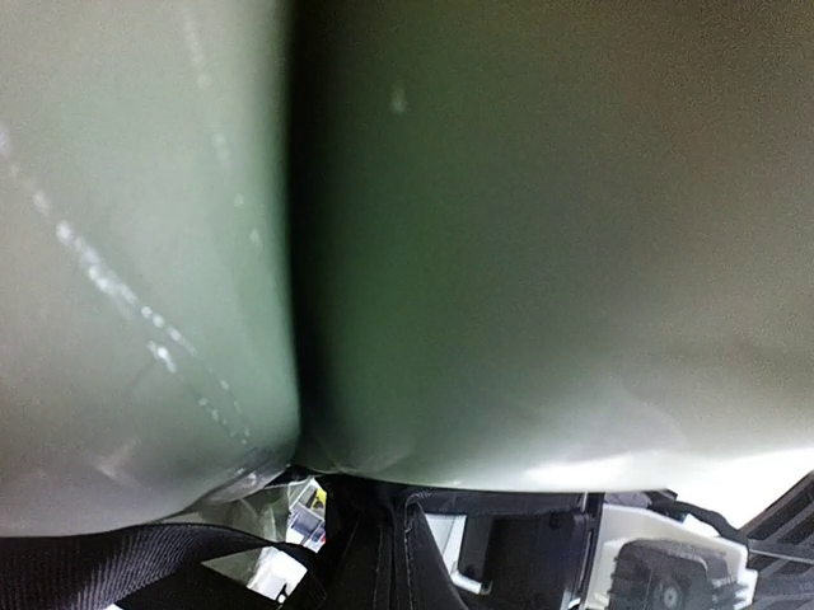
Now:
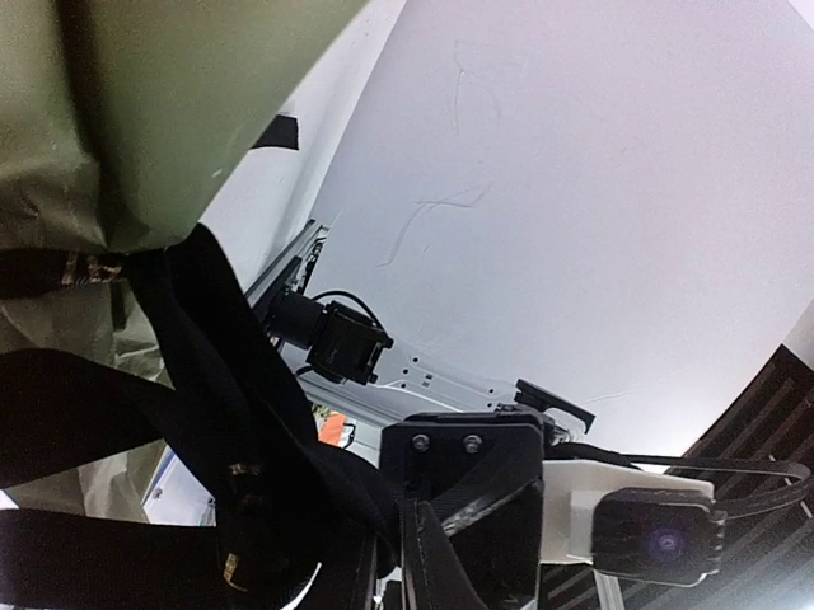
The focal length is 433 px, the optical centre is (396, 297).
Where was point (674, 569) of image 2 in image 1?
moved
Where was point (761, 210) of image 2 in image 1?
out of view
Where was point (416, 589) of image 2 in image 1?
on the gripper
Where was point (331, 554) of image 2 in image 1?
on the gripper
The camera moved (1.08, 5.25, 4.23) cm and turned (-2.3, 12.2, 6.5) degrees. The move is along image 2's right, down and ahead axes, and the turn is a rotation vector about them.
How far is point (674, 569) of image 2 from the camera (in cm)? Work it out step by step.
In image 1: it moved, so can't triangulate
Depth ≈ 11.8 cm
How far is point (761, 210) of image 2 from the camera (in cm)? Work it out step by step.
In image 1: out of view, so can't triangulate
Depth ≈ 55.6 cm
